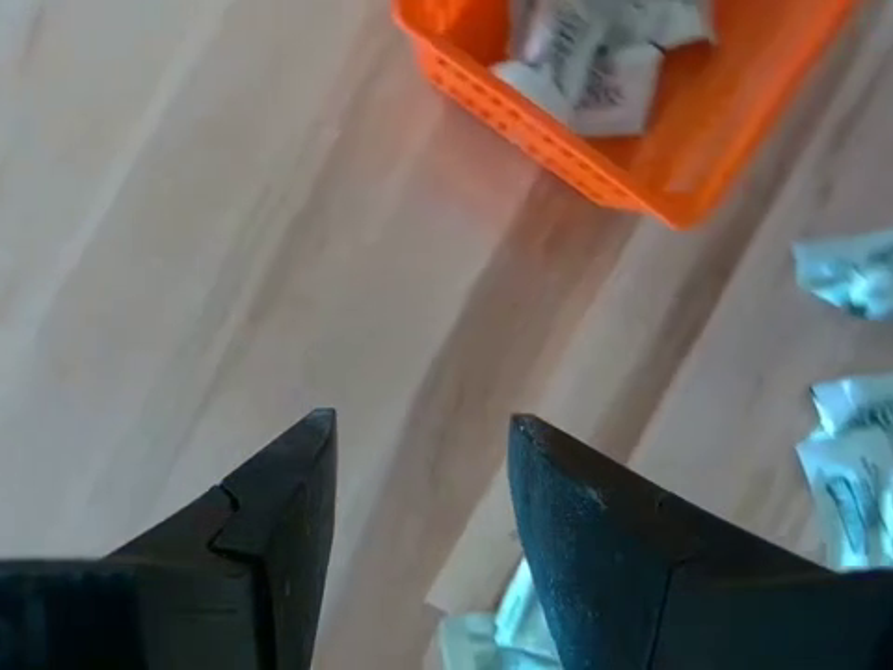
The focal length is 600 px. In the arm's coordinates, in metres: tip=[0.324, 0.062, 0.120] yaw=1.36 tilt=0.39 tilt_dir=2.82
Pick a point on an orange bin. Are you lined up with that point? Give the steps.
Orange bin: at (663, 174)
Where the gripper would land: (389, 403)
Offset right in the picture ≈ 0.098 m
Offset up in the picture ≈ 0.083 m
Picture right, in the arm's axes = (cos(yaw), sin(yaw)) = (cos(1.36), sin(1.36)) = (0.209, 0.978)
Picture up, in the arm's axes = (-sin(yaw), cos(yaw)) = (-0.978, 0.209)
Move = offset right × picture right + offset up × picture up = 0.098 × (0.209, 0.978) + 0.083 × (-0.978, 0.209) = (-0.061, 0.113) m
Goal = tip + move = (0.324, 0.062) + (-0.061, 0.113) = (0.263, 0.175) m
Distance to move = √((-0.061)² + 0.113²) = 0.128 m
Lined up (within 0.02 m)? 0.128 ≥ 0.02, so no
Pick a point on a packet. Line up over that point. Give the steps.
Packet: at (849, 464)
Where the gripper would land: (389, 403)
Offset right in the picture ≈ 0.181 m
Offset up in the picture ≈ -0.025 m
Picture right, in the arm's axes = (cos(yaw), sin(yaw)) = (cos(1.36), sin(1.36)) = (0.209, 0.978)
Picture up, in the arm's axes = (-sin(yaw), cos(yaw)) = (-0.978, 0.209)
Move = offset right × picture right + offset up × picture up = 0.181 × (0.209, 0.978) + (-0.025) × (-0.978, 0.209) = (0.062, 0.172) m
Goal = tip + move = (0.324, 0.062) + (0.062, 0.172) = (0.386, 0.234) m
Distance to move = √(0.062² + 0.172²) = 0.183 m
Lined up before the move (within 0.02 m)? 0.183 ≥ 0.02, so no
